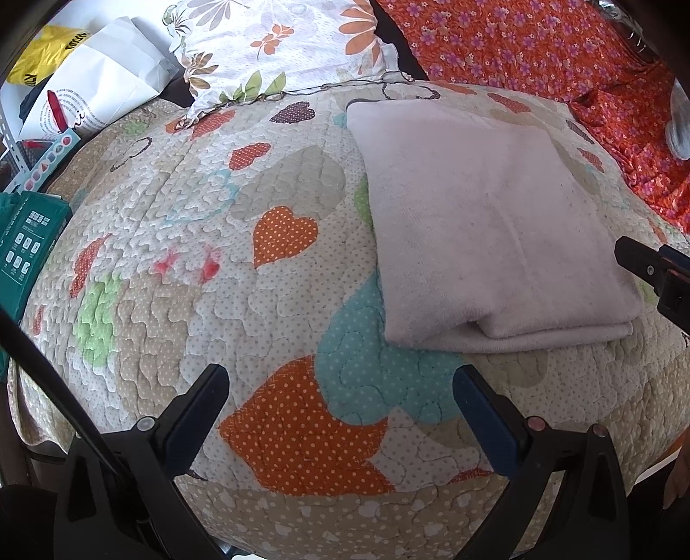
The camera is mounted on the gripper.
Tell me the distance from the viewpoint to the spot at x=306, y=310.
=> Roughly 16.5 cm.
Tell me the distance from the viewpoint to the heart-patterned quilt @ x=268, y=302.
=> Roughly 17.2 cm.
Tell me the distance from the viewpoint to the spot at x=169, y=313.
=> Roughly 17.2 cm.
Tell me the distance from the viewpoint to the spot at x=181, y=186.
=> Roughly 27.8 cm.
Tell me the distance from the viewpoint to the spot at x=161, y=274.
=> Roughly 19.3 cm.
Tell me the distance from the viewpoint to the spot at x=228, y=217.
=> Roughly 22.9 cm.
